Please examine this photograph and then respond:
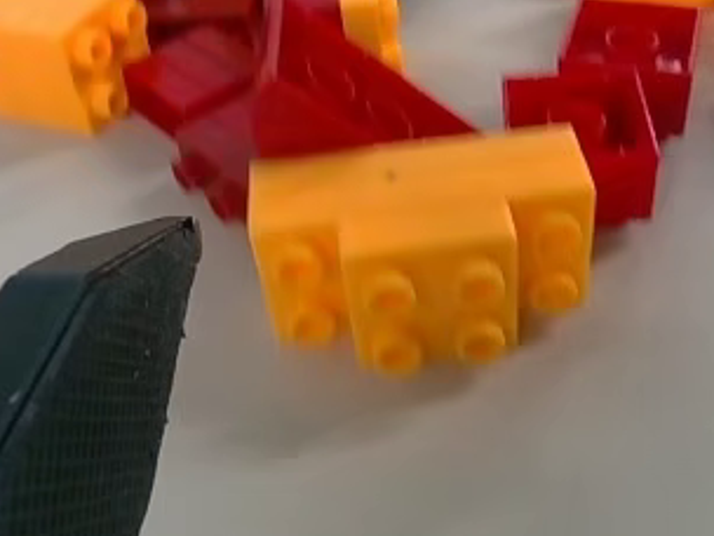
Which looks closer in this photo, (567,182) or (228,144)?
(567,182)

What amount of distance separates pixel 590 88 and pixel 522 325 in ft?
0.18

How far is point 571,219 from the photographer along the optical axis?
0.17 m

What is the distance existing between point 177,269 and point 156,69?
0.506 ft

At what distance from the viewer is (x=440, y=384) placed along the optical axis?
0.591ft

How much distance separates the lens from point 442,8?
275 millimetres

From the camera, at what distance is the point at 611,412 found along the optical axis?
0.557ft

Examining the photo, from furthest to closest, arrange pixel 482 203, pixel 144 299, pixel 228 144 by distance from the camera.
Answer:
1. pixel 228 144
2. pixel 482 203
3. pixel 144 299

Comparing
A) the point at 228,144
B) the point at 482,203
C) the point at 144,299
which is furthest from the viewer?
the point at 228,144

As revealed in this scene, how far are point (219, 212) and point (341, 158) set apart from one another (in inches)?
1.96

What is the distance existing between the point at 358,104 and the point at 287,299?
4.7cm

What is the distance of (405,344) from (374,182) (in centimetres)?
3.0

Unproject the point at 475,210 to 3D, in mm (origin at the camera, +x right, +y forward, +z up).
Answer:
(21, 162, 10)

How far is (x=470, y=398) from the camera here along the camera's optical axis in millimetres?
177

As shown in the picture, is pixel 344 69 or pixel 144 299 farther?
pixel 344 69

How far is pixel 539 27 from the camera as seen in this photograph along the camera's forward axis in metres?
0.26

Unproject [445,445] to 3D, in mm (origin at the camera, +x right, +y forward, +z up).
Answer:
(16, 171, -32)

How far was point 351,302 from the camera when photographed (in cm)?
16.7

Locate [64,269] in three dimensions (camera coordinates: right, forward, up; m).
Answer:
(-0.024, 0.081, 0.000)

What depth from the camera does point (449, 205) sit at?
0.16 m

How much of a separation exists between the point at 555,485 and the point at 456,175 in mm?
58

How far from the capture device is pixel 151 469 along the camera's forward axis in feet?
0.30
